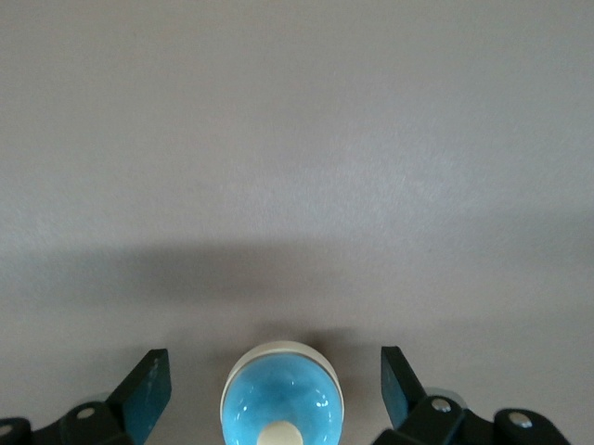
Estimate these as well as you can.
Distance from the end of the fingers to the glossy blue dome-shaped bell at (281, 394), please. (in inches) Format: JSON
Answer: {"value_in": 0.7}
